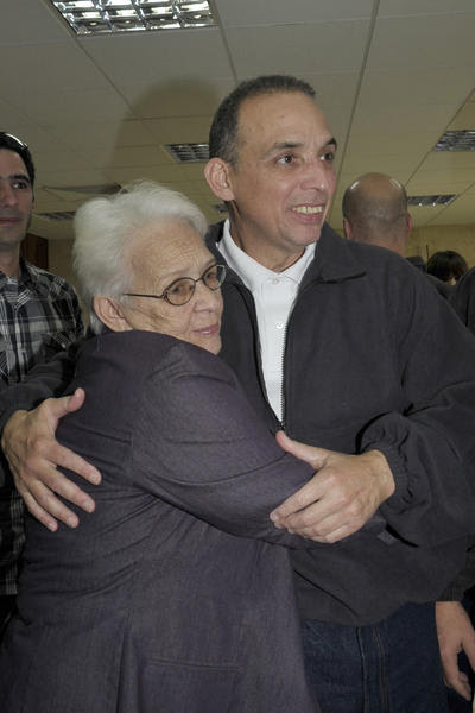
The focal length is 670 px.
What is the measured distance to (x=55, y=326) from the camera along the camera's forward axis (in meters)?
2.58

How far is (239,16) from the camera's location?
4.29m

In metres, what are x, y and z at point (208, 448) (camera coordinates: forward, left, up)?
(1.10, 0.05, -0.15)

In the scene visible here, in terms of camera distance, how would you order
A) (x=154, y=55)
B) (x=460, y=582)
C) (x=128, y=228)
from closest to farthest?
(x=128, y=228), (x=460, y=582), (x=154, y=55)

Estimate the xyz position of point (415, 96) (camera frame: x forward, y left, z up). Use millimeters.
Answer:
(5926, -1574, 2300)

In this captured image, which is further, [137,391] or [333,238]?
[333,238]

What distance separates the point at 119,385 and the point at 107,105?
17.4ft

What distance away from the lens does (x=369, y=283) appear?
4.96ft

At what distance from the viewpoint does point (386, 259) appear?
5.09 feet

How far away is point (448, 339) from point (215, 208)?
9.83 meters

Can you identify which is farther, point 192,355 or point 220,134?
point 220,134

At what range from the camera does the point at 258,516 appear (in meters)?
1.12

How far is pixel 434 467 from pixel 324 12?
3.87 m

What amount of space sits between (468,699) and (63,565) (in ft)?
4.03

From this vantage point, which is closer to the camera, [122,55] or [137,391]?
[137,391]

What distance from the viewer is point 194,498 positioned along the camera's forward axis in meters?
1.11

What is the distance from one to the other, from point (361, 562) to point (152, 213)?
85 cm

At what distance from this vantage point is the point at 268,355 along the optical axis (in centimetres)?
153

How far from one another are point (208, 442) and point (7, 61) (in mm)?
4659

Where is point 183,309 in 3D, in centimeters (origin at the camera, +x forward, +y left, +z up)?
(139, 11, 10)

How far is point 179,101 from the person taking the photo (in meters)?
5.74

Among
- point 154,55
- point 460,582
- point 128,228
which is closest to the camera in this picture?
point 128,228

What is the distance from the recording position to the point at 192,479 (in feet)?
3.60
